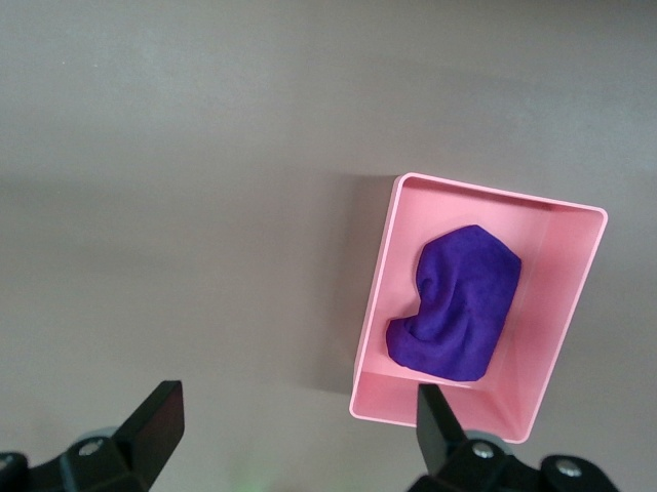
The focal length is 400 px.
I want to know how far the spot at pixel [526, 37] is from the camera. ~48.9 centimeters
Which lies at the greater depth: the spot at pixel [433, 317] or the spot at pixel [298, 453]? the spot at pixel [298, 453]
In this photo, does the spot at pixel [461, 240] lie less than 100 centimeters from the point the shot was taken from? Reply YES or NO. YES
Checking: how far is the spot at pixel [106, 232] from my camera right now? ~56.3 centimeters
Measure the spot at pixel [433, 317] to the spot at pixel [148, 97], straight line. ~48.7 centimeters
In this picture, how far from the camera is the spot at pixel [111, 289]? ~58.6 centimeters
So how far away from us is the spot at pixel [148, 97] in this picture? ~51.6 centimeters
